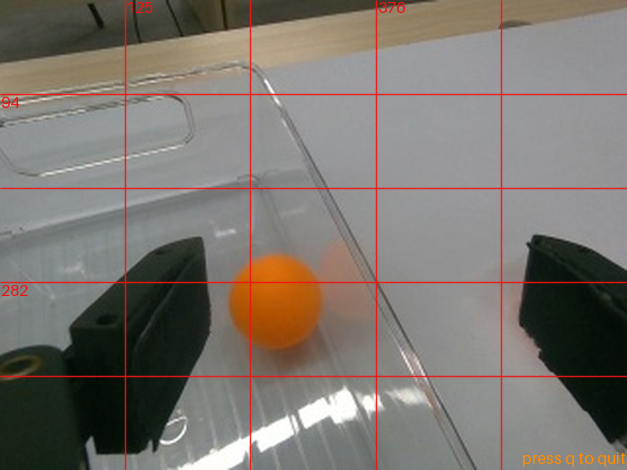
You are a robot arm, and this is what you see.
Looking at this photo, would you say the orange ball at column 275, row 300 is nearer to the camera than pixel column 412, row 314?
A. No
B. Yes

B.

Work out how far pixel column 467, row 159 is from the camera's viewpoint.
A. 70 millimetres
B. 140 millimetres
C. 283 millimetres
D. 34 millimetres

C.

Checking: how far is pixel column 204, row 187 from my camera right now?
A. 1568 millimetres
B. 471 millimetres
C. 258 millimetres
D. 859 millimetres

C.

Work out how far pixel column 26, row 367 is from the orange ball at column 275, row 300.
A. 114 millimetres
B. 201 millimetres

A.

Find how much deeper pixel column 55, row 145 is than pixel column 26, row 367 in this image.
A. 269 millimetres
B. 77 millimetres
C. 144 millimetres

C.

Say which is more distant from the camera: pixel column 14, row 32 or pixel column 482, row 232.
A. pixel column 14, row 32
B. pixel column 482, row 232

A.

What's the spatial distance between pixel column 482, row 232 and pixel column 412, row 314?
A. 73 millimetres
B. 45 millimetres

A.

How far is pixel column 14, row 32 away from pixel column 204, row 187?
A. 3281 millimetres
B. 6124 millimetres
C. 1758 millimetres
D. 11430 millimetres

C.

